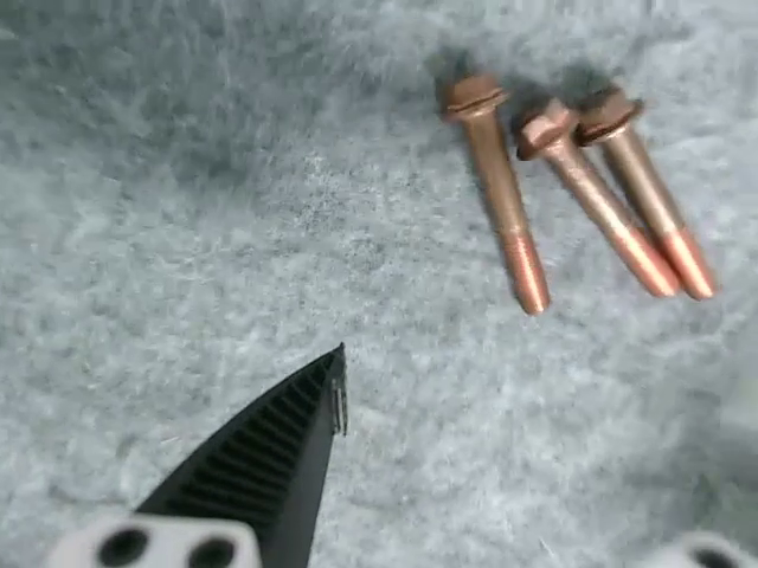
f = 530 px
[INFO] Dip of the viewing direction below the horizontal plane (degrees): 79
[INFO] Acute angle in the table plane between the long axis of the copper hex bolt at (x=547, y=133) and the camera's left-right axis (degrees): 42
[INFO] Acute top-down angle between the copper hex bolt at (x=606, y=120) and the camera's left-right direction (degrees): 49
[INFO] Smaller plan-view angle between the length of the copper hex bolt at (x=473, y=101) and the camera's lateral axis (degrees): 66
